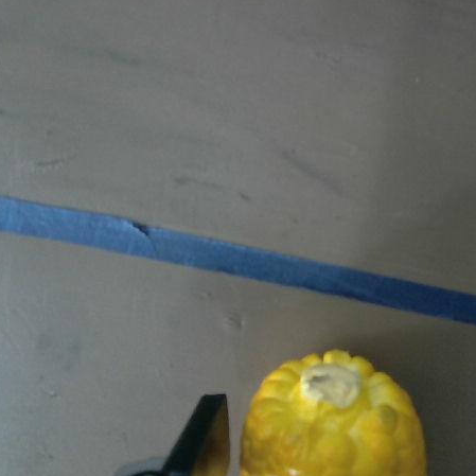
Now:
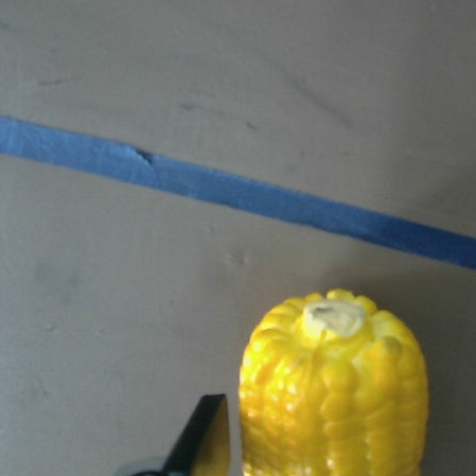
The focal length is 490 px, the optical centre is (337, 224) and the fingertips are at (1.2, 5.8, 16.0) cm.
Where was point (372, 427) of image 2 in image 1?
out of view
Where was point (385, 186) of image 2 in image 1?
[377, 247]
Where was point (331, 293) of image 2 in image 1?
[327, 355]
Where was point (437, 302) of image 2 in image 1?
[432, 356]
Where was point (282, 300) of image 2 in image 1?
[280, 364]
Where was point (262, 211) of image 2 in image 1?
[257, 276]
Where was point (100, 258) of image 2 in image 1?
[100, 326]
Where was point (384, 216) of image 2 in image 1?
[377, 276]
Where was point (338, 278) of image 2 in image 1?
[334, 336]
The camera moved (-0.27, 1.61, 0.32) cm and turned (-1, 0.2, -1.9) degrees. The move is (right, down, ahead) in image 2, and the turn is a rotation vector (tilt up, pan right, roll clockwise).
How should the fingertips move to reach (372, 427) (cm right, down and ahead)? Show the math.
In image 1: out of view, so can't triangulate
Estimated depth ≈ 11.8 cm
Right of the camera = (x − centre x) × depth / focal length = (372 − 337) × 11.8 / 490 = 0.8 cm
Down from the camera = (y − centre y) × depth / focal length = (427 − 224) × 11.8 / 490 = 4.9 cm
Offset = (right, down, depth) − fingertips = (0.8, 4.9, 11.8) − (1.2, 5.8, 16.0) = (-0.4, -0.9, -4.2) cm
Would the fingertips close on that exact spot? maybe
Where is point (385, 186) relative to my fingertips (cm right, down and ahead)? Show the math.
In image 1: (377, 247)
Lens distortion: small
Corrected for the turn = (377, 247) rotated by (1, -0.2, 1.9) degrees = (375, 240)
Disparity in y = 240 − 186 = 54 px
Pixels from centre = 240 − 224 = 16 px
Depth = (focal length × move down − pixels from centre × move ahead) / disparity = (490 × 1.61 − 16 × 0.32) / 54 = (788.9 − 5.12) / 54 = 783.78 / 54 = 14.5 cm
Right of the camera = (x − centre x) × depth / focal length = (385 − 337) × 14.5 / 490 = 1.4 cm
Down from the camera = (y − centre y) × depth / focal length = (186 − 224) × 14.5 / 490 = -1.1 cm
Offset = (right, down, depth) − fingertips = (1.4, -1.1, 14.5) − (1.2, 5.8, 16.0) = (0.2, -6.9, -1.5) cm
Would the fingertips close on that exact spot? no
